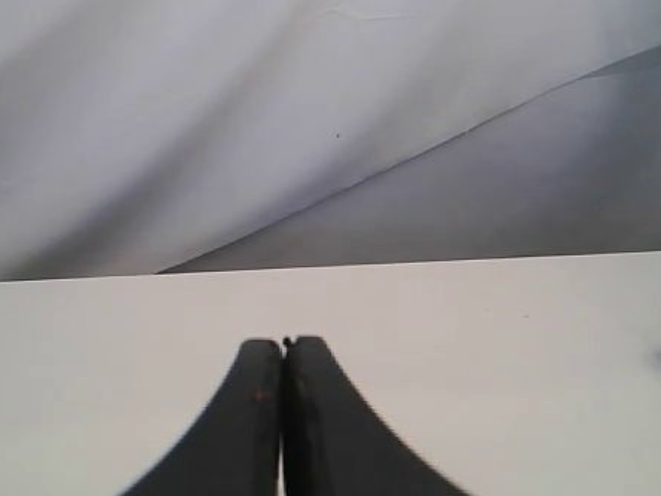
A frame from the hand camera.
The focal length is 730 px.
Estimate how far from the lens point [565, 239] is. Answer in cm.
About 102.8 cm.
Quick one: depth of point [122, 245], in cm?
About 88.4 cm.
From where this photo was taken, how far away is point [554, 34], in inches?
About 35.5 in.
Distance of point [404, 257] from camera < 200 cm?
Yes.
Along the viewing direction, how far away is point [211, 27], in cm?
About 80.9 cm.
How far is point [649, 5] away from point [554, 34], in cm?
About 12.0 cm.
